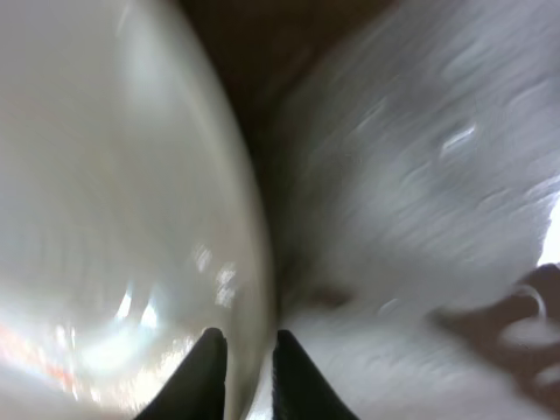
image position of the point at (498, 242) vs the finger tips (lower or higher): higher
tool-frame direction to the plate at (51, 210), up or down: up
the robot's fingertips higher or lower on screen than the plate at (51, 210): lower
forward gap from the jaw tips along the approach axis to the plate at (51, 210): 30 mm
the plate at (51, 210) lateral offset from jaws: 58 mm left
